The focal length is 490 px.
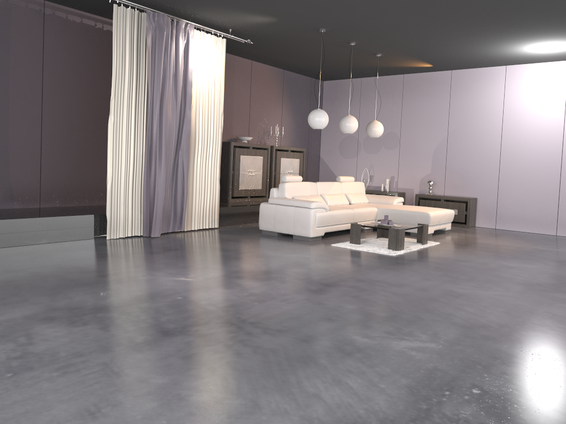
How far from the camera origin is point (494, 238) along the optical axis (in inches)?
306

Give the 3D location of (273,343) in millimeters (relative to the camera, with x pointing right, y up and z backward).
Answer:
(-52, -881, -2775)

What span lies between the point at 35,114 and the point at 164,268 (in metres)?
3.25

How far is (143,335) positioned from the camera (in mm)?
2796

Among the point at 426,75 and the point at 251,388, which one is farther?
the point at 426,75

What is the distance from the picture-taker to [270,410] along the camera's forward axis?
79.3 inches

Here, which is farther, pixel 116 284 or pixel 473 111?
pixel 473 111

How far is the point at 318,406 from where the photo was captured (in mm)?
2069

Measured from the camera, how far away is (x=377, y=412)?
80.2 inches

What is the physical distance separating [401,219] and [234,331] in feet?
17.0

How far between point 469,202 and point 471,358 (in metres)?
6.75

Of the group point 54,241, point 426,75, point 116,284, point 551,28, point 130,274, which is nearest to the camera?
point 116,284

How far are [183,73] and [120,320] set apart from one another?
4301 millimetres

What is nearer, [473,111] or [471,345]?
[471,345]

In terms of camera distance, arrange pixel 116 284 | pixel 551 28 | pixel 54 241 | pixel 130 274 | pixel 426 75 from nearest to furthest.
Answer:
pixel 116 284 < pixel 130 274 < pixel 54 241 < pixel 551 28 < pixel 426 75

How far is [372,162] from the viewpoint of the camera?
10638 mm

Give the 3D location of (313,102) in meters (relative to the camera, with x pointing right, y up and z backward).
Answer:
(0.70, 1.94, -11.16)

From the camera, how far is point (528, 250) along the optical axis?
666 cm

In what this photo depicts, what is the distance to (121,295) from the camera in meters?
3.59

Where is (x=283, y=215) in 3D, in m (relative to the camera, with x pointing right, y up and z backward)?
(0.01, -0.38, -6.77)

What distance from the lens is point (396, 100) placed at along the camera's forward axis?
10283mm

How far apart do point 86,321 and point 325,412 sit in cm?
170

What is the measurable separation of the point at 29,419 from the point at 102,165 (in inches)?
223
